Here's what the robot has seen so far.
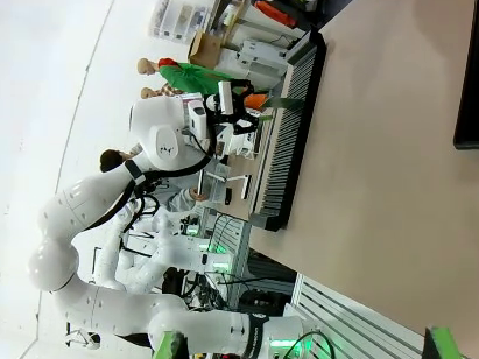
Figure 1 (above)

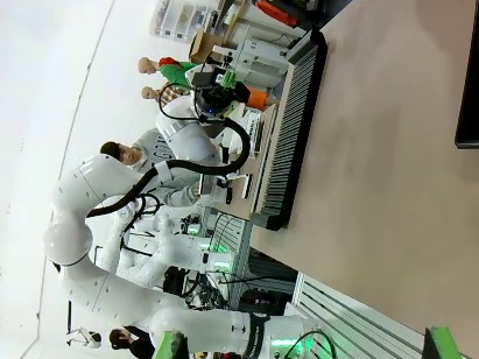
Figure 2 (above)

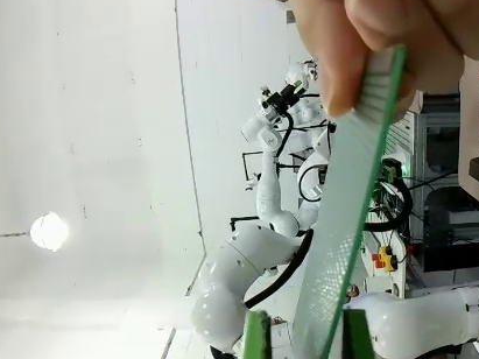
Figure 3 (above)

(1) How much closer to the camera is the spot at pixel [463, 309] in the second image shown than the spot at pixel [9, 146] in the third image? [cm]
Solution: 486
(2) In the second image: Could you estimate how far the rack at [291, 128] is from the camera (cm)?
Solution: 101
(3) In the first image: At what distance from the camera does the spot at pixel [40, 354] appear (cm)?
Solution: 454
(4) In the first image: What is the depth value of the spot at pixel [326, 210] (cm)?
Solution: 73
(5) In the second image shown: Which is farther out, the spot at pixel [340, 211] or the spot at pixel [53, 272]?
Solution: spot at pixel [53, 272]
